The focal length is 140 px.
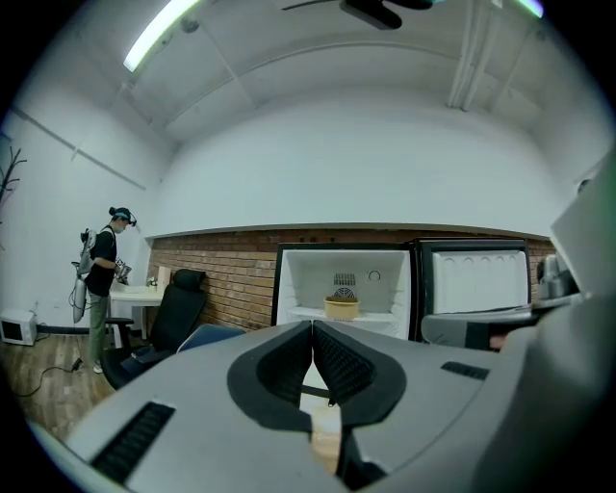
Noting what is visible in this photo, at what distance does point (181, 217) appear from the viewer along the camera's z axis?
3.874ft

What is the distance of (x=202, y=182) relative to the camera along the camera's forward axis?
1200 millimetres

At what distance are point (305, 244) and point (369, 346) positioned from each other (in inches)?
15.89

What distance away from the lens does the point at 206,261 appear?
3.686ft

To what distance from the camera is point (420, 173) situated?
2.264 feet

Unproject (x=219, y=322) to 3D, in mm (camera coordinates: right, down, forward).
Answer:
(-692, 580, 950)

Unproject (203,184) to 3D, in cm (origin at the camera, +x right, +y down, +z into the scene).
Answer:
(-104.2, -62.2, 118.3)

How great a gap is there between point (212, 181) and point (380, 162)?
4.607ft

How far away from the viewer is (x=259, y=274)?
3.142ft

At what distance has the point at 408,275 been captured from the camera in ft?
1.152

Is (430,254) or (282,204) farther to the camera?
(282,204)

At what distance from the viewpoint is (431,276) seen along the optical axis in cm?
28.9

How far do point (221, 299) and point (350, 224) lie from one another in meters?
1.069

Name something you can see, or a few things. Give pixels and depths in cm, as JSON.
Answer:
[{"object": "yellowish round bowl-shaped container", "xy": [343, 308], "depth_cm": 40.8}, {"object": "open white fridge", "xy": [297, 279], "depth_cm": 57.2}]

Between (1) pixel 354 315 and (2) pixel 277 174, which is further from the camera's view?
(2) pixel 277 174

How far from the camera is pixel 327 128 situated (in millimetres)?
935

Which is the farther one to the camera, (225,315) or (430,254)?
(225,315)

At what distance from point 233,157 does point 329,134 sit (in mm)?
893
